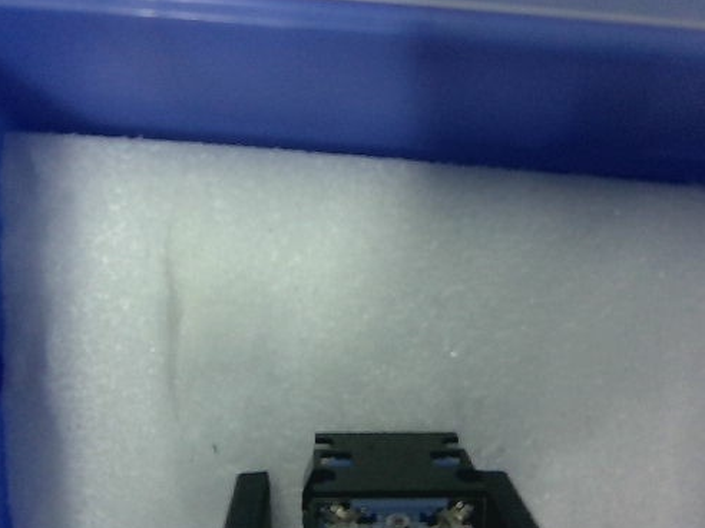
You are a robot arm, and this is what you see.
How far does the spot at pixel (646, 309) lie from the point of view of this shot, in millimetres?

152

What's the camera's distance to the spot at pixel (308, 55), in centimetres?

11.2

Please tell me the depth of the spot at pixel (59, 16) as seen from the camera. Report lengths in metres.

0.104

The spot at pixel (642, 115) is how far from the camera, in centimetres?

12.8

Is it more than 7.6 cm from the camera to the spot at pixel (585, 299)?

yes

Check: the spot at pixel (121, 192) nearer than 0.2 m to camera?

yes

